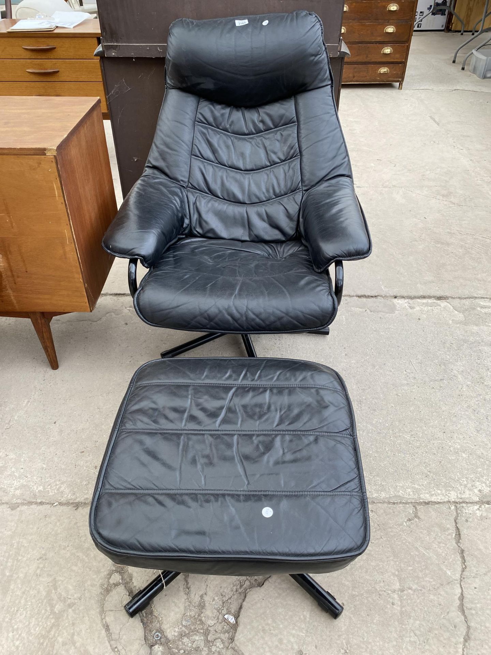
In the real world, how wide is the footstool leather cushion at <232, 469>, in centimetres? 52.1 centimetres
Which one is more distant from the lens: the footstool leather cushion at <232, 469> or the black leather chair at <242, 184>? the black leather chair
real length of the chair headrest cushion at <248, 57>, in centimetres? 46.3 centimetres
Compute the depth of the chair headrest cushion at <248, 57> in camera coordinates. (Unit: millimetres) 1885 millimetres
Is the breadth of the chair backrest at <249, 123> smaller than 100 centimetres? yes
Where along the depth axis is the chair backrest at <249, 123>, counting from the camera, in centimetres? 201.4 centimetres
